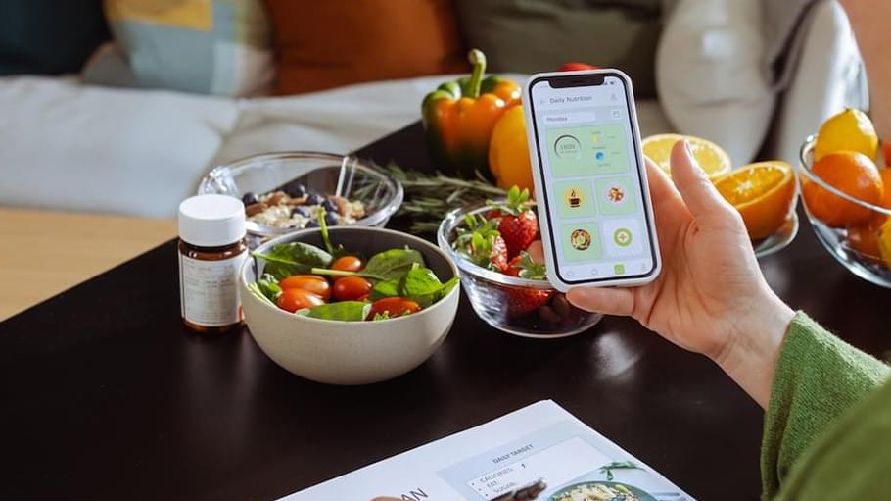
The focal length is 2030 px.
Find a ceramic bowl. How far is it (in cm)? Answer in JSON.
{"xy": [350, 337], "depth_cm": 151.2}
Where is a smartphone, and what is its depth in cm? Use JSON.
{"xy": [590, 180], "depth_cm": 156.8}
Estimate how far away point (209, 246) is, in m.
1.57
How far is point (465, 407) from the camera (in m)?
1.53
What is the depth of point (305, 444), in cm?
148.7
